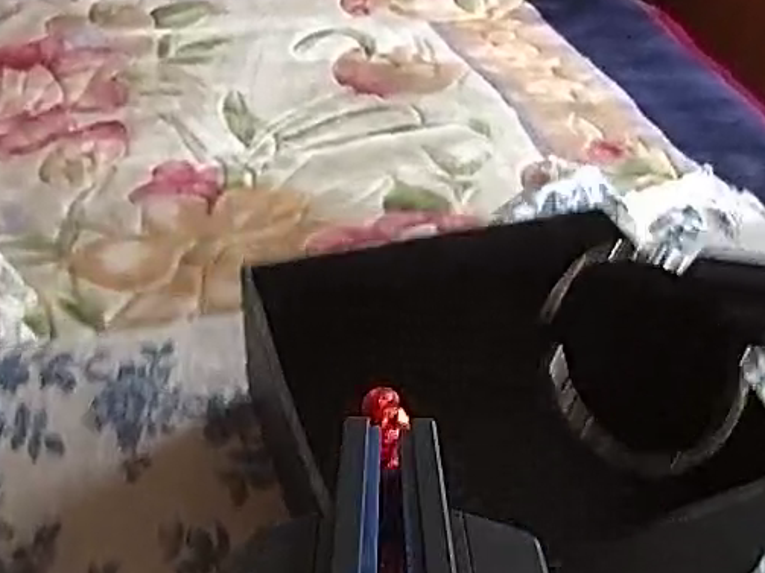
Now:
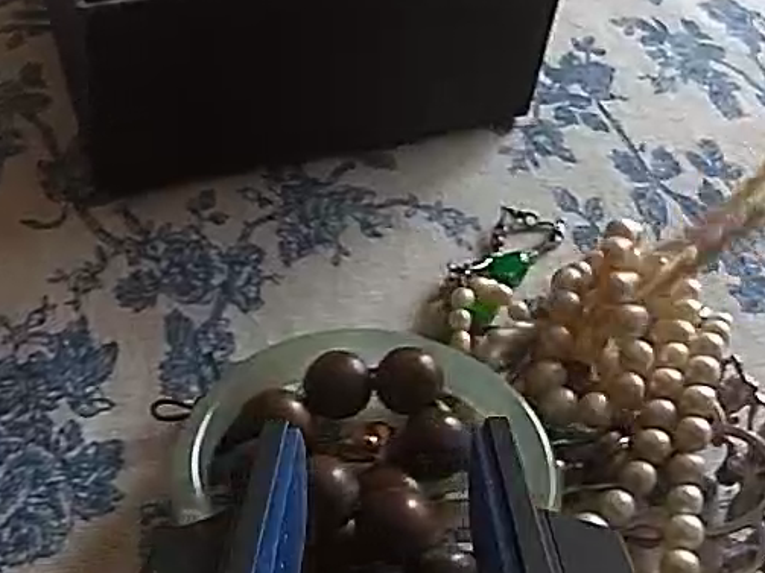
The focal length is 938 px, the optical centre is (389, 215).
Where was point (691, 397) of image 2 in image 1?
out of view
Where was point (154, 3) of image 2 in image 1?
out of view
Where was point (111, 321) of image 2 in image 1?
out of view
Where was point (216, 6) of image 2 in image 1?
out of view
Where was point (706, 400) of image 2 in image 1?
out of view
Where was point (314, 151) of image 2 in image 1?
out of view
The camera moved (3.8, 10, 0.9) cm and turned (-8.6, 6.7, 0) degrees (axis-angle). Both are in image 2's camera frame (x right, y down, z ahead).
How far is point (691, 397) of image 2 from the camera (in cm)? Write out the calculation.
Match in image 1: out of view, so can't triangulate
Depth ≈ 17.8 cm
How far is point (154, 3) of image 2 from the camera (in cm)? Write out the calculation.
Match in image 1: out of view, so can't triangulate
Depth ≈ 19.6 cm
